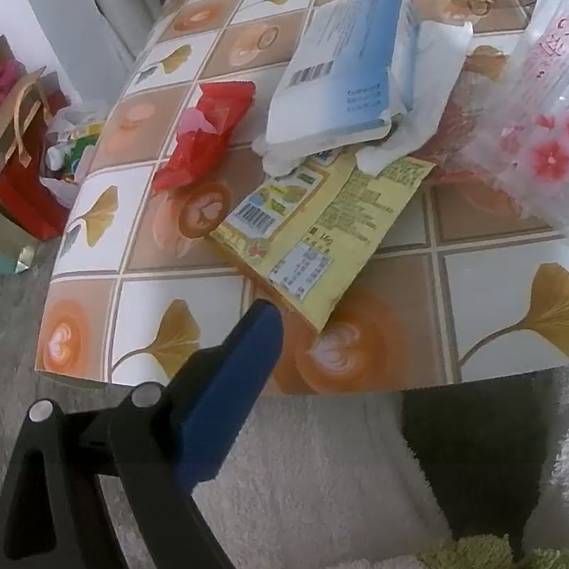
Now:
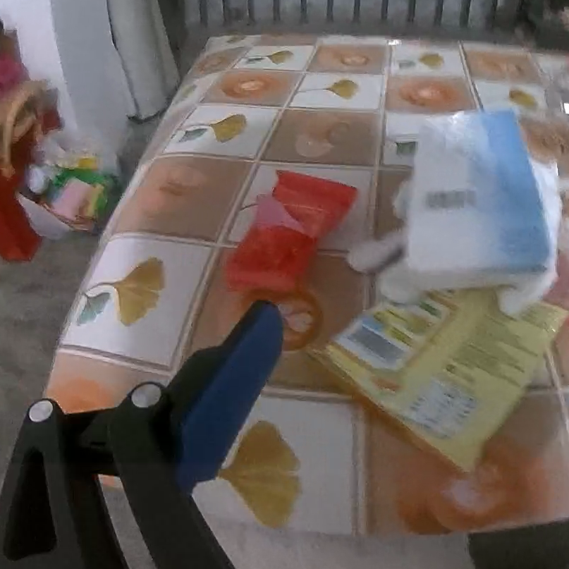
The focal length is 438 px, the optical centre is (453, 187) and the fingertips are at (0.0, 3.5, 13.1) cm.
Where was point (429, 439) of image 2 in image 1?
[291, 300]
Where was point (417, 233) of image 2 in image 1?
[276, 110]
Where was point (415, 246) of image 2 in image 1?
[273, 122]
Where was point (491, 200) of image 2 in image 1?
[345, 67]
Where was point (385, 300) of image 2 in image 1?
[269, 176]
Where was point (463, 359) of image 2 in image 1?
[325, 221]
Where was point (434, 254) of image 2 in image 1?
[288, 125]
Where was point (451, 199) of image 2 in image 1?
[312, 73]
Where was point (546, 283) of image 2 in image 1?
[421, 139]
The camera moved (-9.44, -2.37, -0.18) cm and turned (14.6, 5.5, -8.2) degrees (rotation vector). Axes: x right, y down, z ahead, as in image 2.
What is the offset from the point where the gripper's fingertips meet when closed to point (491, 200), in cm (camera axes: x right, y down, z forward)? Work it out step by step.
Same point in image 1: (345, 67)
Lens distortion: small
Corrected for the turn = (345, 67) rotated by (-14.6, -5.5, 8.2) degrees = (315, 163)
Shift in x = 315 - 491 = -176 px
Pixels from centre = 315 - 453 = -138 px
Depth = (focal length * move right - pixels from centre * move ahead) / shift = (438 * (-9.44) - (-138) * (-0.18)) / (-176) = (-4134.72 - 24.84) / (-176) = -4159.56 / (-176) = 23.6 cm
Right of the camera = (x - centre x) * depth / focal length = (491 - 453) * 23.6 / 438 = 2.0 cm
Down from the camera = (y - centre y) * depth / focal length = (200 - 187) * 23.6 / 438 = 0.7 cm
From the fingertips = (right, down, depth) - fingertips = (2.0, 0.7, 23.6) - (0.0, 3.5, 13.1) = (2.0, -2.8, 10.5) cm
Between the fingers? no
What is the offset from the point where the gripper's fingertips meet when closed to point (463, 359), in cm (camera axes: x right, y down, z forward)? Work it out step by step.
Same point in image 1: (325, 221)
Lens distortion: small
Corrected for the turn = (325, 221) rotated by (-14.6, -5.5, 8.2) degrees = (258, 317)
Shift in x = 258 - 463 = -205 px
Pixels from centre = 258 - 453 = -195 px
Depth = (focal length * move right - pixels from centre * move ahead) / shift = (438 * (-9.44) - (-195) * (-0.18)) / (-205) = (-4134.72 - 35.1) / (-205) = -4169.82 / (-205) = 20.3 cm
Right of the camera ≈ 0.5 cm
Down from the camera ≈ 8.4 cm
From the fingertips = (right, down, depth) - fingertips = (0.5, 8.4, 20.3) - (0.0, 3.5, 13.1) = (0.5, 4.9, 7.2) cm
Between the fingers? no
